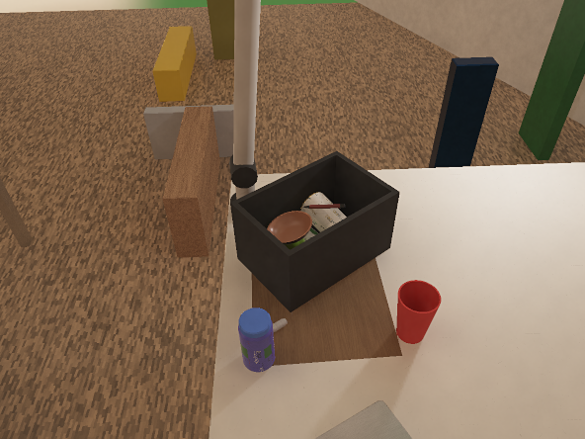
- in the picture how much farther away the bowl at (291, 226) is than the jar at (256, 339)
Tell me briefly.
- The bowl at (291, 226) sits 20.1 cm further back.
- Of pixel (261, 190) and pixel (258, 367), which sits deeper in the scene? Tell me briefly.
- Pixel (261, 190) is more distant.
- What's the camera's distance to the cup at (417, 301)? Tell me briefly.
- About 95.1 cm.
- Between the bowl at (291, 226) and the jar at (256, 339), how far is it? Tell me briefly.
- 28.4 cm
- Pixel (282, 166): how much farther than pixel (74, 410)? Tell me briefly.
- Approximately 112.6 cm.
